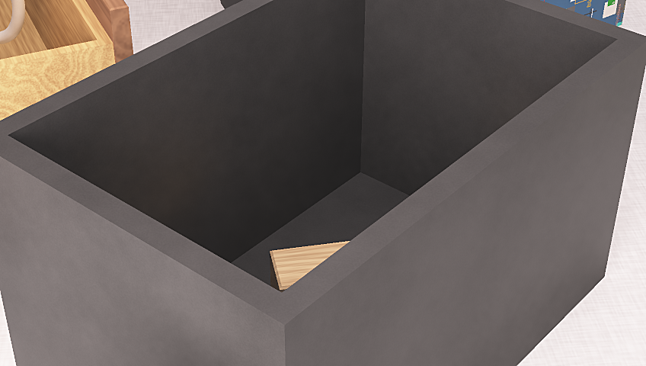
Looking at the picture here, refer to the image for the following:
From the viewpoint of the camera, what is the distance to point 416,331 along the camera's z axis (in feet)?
1.71

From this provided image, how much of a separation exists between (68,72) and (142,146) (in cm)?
13.1

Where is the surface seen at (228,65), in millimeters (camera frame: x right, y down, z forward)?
(-54, -67, 639)

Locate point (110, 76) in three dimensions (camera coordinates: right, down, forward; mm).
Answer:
(-109, -54, 576)

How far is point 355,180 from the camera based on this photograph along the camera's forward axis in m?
0.79

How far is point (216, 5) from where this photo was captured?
1.02 m

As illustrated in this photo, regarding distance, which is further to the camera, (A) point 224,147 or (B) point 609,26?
(A) point 224,147

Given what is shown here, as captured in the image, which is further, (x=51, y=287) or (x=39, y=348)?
(x=39, y=348)

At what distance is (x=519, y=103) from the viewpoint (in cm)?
67.7

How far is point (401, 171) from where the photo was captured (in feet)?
2.53

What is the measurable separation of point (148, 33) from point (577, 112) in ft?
1.63

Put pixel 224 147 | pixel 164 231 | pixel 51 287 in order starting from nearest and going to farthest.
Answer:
pixel 164 231 < pixel 51 287 < pixel 224 147

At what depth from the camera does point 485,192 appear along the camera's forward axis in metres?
0.52

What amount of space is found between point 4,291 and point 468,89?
30.2cm

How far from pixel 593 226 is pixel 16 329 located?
33.0 centimetres

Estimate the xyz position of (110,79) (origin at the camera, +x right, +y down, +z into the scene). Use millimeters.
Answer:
(-108, -53, 574)

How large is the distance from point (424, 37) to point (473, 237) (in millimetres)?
208

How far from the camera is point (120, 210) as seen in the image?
484mm

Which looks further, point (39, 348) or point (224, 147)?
point (224, 147)

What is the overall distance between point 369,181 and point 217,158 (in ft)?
0.52

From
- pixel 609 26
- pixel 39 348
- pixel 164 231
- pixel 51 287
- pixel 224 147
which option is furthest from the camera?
pixel 224 147

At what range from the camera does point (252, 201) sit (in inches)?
27.93

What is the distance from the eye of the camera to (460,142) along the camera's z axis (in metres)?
0.72
